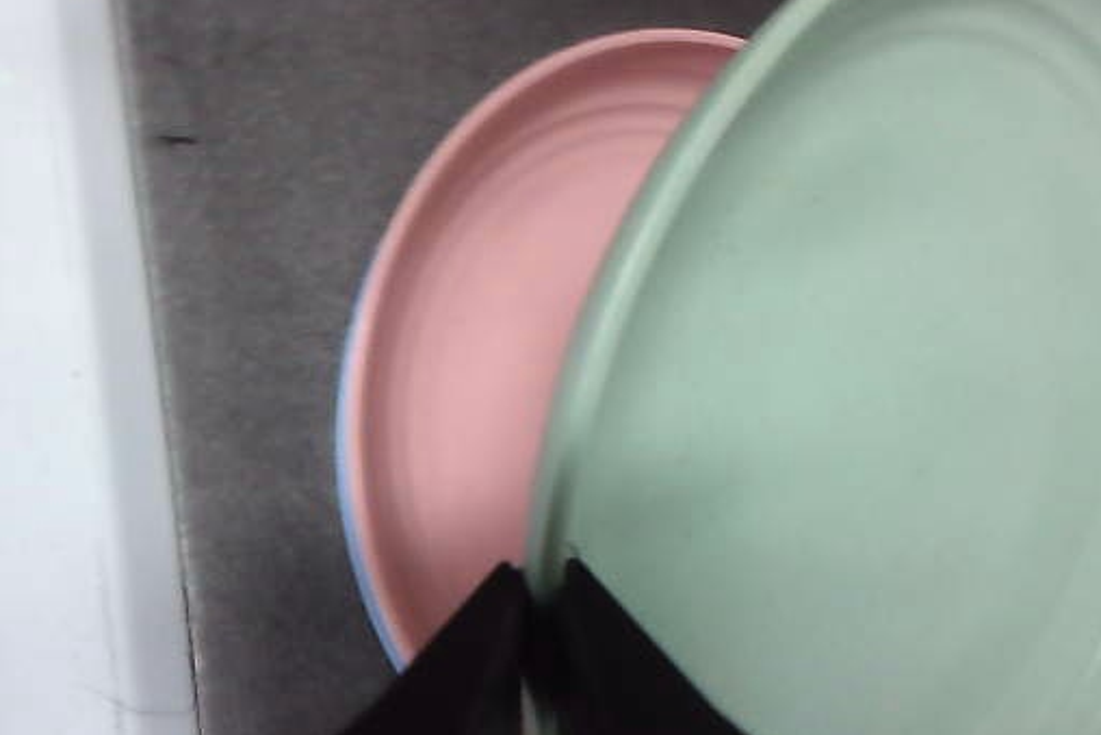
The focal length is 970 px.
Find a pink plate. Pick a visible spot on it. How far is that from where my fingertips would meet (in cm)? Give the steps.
Where the fingertips would meet: pixel (543, 595), depth: about 12.3 cm
Pink plate: pixel (477, 343), depth: about 24.7 cm
Forward = object depth - fingertip depth = 24.7 - 12.3 = 12.4 cm
Right of the fingertips: about -1.6 cm
Down from the fingertips: about -3.4 cm
Total distance = sqrt(forward^2 + right^2 + down^2) = sqrt(12.4^2 + (-1.6)^2 + (-3.4)^2) = 13.0 cm
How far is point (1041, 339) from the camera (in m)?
0.190
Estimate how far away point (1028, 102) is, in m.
0.166
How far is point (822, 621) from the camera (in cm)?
17.4
